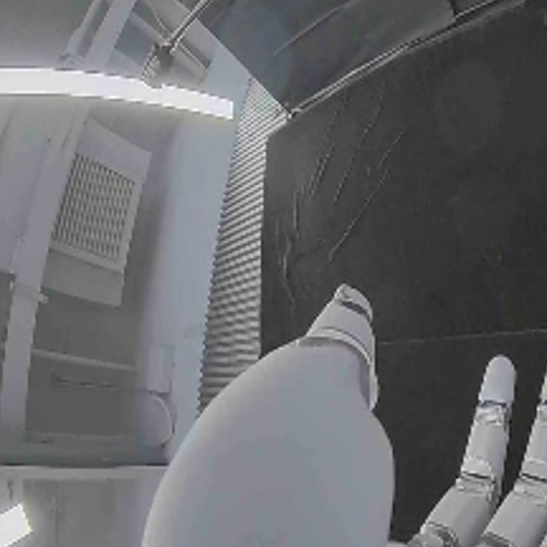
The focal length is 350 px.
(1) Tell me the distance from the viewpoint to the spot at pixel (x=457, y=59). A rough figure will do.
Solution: Approx. 0.9 m
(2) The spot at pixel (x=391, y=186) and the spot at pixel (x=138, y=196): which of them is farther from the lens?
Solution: The spot at pixel (x=138, y=196)
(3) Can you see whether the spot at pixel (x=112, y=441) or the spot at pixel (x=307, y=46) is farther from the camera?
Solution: The spot at pixel (x=112, y=441)
